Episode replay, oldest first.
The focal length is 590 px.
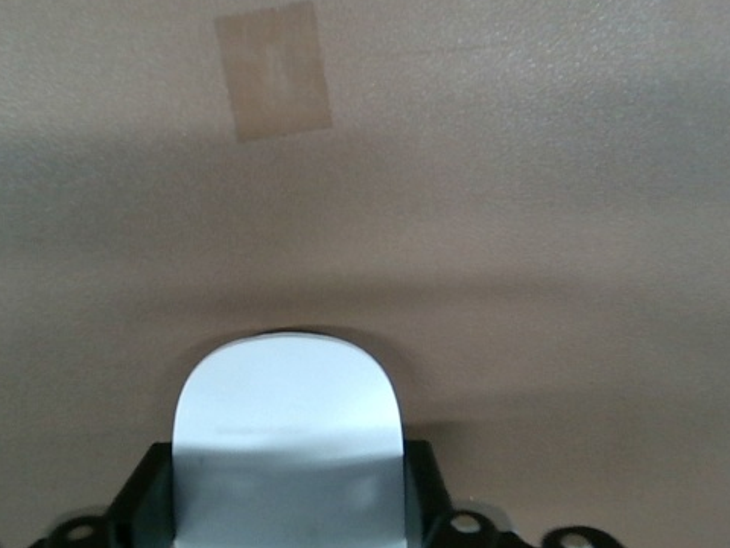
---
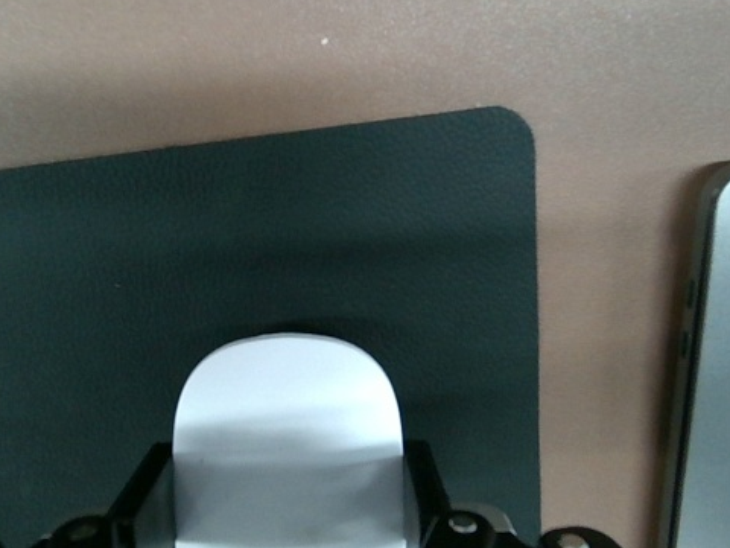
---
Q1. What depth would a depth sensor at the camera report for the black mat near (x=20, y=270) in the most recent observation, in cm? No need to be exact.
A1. 15

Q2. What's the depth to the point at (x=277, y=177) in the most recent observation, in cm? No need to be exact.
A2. 15

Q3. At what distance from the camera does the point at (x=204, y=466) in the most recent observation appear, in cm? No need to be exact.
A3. 15

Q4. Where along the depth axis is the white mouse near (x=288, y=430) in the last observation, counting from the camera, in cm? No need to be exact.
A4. 15

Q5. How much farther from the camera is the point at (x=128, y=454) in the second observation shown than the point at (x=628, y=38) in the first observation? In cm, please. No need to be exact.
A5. 3

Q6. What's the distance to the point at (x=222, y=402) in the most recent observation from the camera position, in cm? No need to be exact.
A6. 15

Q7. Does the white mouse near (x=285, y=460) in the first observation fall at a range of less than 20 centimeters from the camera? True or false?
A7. True.

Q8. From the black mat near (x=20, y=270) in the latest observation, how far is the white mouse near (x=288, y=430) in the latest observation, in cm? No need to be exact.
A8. 8

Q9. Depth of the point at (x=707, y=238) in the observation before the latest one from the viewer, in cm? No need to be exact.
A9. 16

